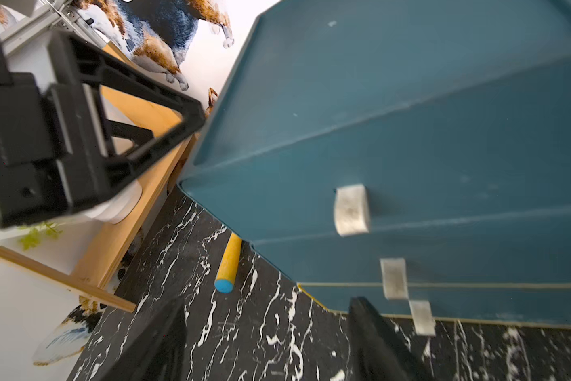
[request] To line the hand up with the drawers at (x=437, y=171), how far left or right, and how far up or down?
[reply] right 0.070 metres, up 0.032 metres
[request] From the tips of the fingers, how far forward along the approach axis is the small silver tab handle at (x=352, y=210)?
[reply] about 0.037 metres
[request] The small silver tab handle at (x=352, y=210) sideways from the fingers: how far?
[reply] right 0.037 metres
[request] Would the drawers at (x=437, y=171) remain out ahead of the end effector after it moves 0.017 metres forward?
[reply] yes
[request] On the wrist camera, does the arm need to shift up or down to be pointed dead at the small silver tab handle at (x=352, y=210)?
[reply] up
